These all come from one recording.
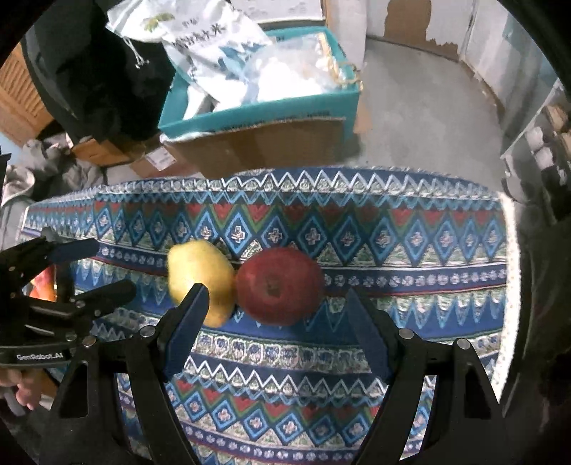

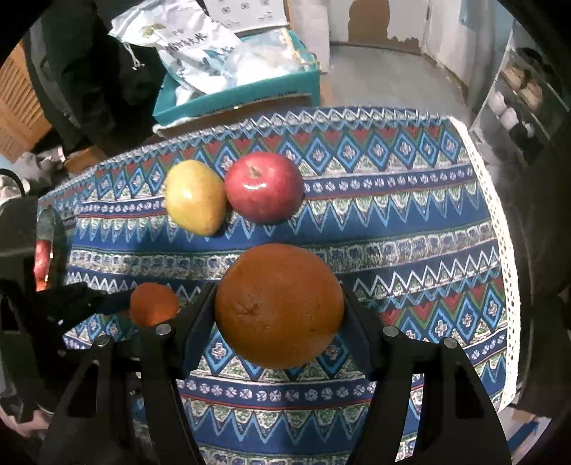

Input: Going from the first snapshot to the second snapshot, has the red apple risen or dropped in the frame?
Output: risen
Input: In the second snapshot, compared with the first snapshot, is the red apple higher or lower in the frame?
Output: higher
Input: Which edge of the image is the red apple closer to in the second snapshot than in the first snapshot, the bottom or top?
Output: top
